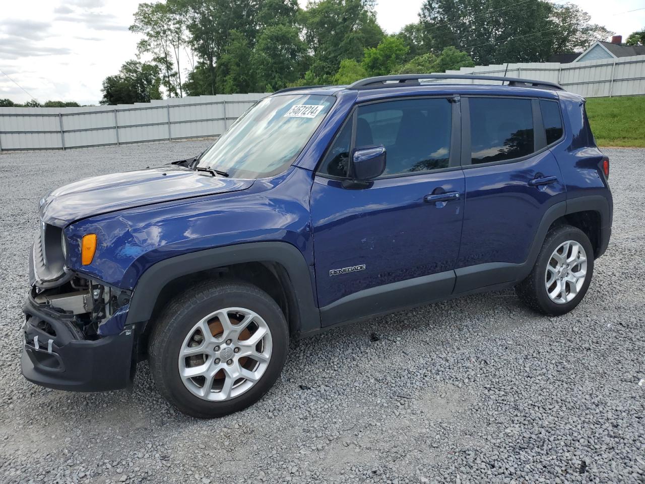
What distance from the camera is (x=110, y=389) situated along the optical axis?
9.62 ft

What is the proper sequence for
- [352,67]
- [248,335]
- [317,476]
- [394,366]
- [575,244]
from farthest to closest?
[352,67] > [575,244] > [394,366] > [248,335] > [317,476]

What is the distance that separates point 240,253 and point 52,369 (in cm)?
118

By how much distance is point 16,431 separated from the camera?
10.1 feet

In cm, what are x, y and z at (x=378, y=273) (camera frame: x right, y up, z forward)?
(37, -21, 354)

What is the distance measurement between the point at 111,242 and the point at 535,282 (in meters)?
3.27

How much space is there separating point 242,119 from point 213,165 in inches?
25.4

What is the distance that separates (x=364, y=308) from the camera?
3.55 metres

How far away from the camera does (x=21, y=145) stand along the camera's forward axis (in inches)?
965

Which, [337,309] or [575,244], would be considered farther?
[575,244]

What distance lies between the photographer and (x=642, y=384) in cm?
348

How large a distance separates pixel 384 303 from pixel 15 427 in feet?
7.81

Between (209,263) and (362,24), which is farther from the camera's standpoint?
(362,24)

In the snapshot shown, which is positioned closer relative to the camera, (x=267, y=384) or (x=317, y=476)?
(x=317, y=476)

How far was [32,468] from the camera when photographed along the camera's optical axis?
9.05ft

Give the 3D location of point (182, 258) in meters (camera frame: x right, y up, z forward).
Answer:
(-0.75, -0.09, 2.84)

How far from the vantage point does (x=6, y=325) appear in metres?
4.47

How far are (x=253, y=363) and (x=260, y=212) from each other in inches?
37.0

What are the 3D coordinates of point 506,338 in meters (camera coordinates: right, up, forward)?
(1.46, -0.76, 4.20)

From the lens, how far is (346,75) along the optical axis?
42750mm

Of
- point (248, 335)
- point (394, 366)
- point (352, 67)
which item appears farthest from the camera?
point (352, 67)

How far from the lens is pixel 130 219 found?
111 inches

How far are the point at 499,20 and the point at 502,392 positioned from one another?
7172 centimetres
